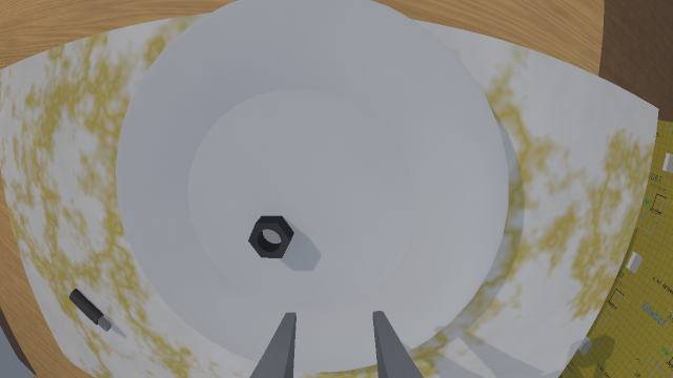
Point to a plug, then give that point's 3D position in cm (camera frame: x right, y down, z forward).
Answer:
(89,310), at (-22.0, 10.8, 17.8)

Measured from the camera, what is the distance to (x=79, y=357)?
8.84 inches

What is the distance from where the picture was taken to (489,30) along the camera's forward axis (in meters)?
0.120

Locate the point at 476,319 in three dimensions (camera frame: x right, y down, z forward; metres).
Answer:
(0.093, 0.086, 0.164)

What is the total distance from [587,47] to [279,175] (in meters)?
0.198

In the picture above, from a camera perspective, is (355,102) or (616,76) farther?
(616,76)

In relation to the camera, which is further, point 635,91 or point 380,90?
point 635,91

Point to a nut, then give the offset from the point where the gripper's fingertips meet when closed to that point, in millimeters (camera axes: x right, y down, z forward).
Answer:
(264, 244), offset (-36, -24, 32)

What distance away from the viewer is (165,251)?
150 mm

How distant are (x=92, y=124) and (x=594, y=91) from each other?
319 mm

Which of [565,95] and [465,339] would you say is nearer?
[565,95]

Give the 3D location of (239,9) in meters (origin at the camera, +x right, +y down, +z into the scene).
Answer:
(-0.044, -0.081, 0.109)

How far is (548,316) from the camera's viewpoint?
0.162 meters

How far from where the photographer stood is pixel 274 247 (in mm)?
146

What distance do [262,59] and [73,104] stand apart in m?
0.153

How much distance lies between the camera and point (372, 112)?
0.130 m

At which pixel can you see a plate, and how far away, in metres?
(318, 158), 0.137 metres

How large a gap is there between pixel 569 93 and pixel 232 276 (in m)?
0.223

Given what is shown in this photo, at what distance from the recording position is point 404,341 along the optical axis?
153mm

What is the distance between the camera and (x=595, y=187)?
13.5 centimetres
